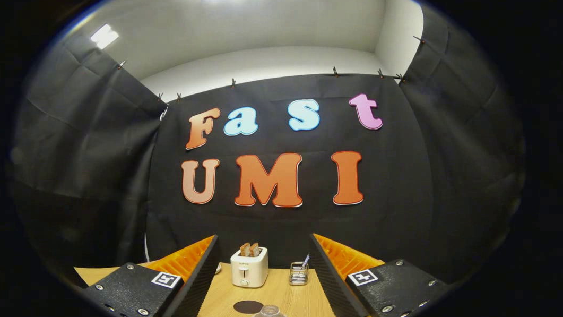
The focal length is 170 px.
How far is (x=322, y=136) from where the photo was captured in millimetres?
882

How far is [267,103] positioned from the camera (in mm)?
1059

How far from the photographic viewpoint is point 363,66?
5.751 ft

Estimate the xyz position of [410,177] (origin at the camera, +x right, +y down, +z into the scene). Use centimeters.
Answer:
(67.4, 10.1, 71.1)

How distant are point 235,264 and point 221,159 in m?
0.658

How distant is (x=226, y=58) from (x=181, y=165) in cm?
206.7

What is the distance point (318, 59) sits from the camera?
1.858 meters

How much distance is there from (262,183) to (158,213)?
797 millimetres

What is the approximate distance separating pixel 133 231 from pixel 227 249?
2.395 feet

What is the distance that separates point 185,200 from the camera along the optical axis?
36.41 inches

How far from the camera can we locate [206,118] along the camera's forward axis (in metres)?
1.148

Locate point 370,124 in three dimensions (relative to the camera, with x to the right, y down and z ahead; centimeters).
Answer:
(50.1, -21.9, 86.8)

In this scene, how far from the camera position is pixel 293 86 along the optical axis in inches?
42.76

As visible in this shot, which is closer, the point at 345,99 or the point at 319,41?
the point at 345,99

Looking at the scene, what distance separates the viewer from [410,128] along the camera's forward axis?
2.662 ft

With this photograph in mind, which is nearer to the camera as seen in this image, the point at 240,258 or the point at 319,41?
the point at 240,258

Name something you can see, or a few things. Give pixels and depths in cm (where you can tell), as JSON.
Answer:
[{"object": "white two-slot toaster", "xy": [249, 268], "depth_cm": 48.9}, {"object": "small wire basket", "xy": [298, 274]}, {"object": "dark round flat coaster", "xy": [248, 307]}]

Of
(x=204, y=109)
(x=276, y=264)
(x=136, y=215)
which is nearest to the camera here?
(x=276, y=264)
